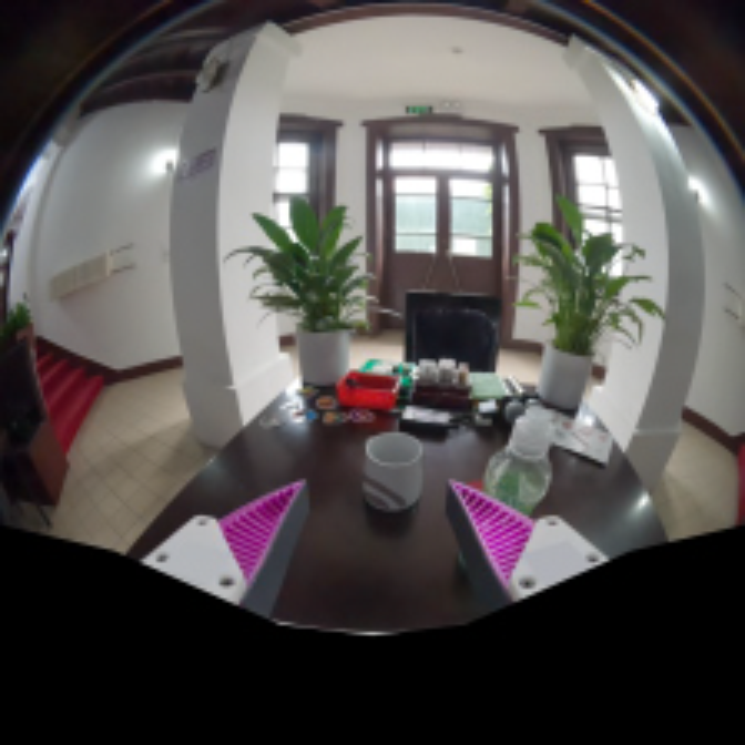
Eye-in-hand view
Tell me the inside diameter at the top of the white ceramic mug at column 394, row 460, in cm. 7.7
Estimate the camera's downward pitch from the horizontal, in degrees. 24
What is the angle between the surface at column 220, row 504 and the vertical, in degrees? 90
